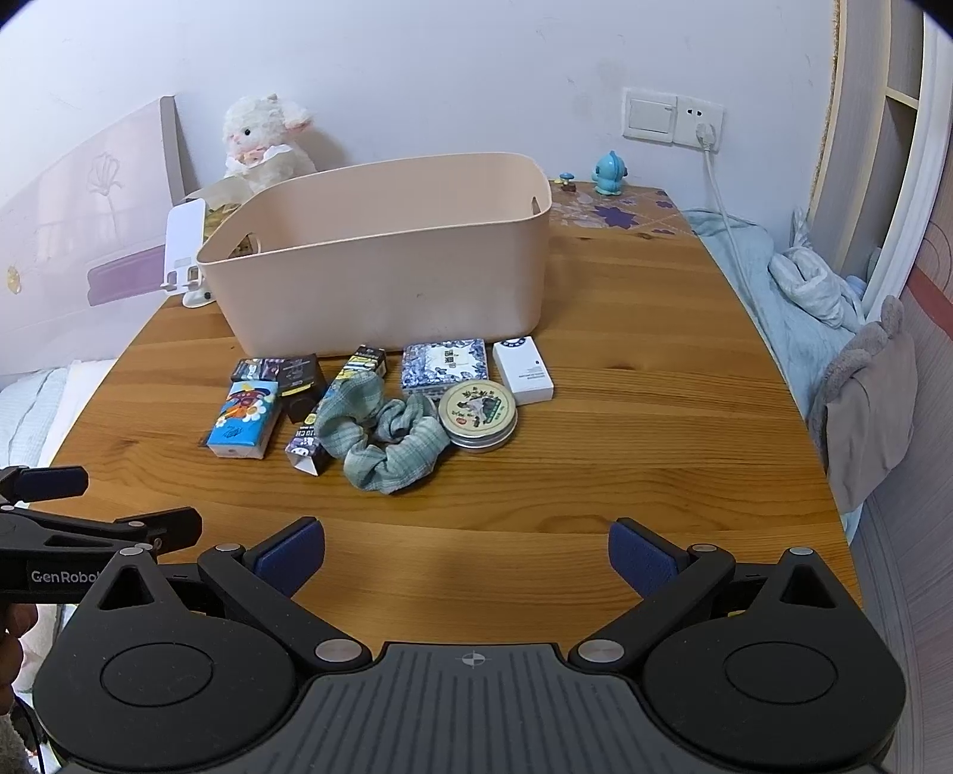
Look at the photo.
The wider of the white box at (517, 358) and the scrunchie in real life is the scrunchie.
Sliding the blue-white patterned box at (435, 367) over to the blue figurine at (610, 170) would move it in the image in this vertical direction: up.
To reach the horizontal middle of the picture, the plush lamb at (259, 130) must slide right.
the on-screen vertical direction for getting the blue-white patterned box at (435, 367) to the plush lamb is up
